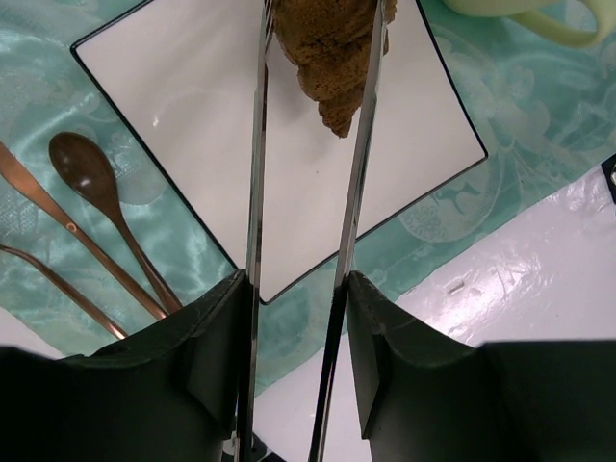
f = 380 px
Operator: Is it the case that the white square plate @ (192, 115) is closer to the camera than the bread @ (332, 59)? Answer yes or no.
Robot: no
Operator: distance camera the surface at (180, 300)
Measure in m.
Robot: 0.303 m
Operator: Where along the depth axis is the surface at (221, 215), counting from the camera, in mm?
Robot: 278 mm
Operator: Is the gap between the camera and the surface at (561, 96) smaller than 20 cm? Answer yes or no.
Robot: no
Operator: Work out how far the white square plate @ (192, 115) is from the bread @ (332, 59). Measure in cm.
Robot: 11.2 cm
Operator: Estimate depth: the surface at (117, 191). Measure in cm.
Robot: 26.9 cm
